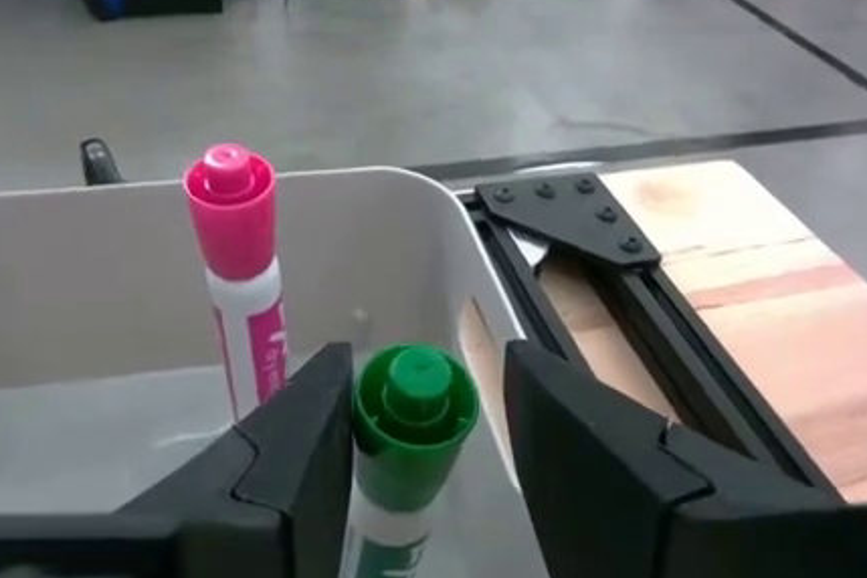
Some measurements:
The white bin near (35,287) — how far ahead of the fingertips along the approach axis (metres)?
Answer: around 0.088 metres
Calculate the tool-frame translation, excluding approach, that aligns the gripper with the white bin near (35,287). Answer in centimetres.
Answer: 11.6 centimetres to the left; 2.1 centimetres down
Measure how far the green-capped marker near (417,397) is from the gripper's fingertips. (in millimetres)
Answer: around 17 millimetres
